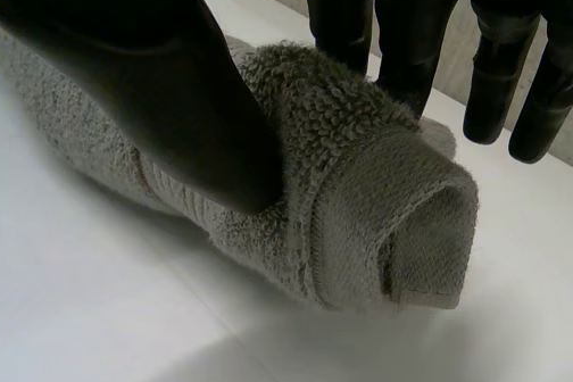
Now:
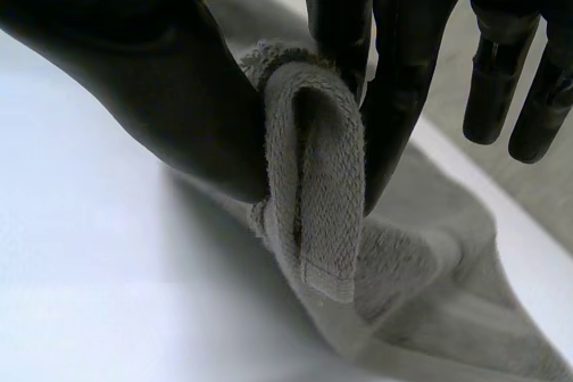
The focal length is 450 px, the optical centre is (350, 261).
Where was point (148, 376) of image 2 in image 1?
out of view
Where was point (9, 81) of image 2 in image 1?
out of view
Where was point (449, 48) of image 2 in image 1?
out of view
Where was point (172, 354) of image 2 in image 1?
out of view
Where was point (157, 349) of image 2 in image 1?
out of view
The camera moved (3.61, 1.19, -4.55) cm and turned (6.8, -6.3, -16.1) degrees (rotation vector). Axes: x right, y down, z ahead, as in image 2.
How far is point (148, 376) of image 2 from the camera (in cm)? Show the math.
Match in image 1: out of view, so can't triangulate
Depth ~ 18.1 cm
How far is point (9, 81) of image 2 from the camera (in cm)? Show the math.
Match in image 1: out of view, so can't triangulate
Depth ~ 27.4 cm
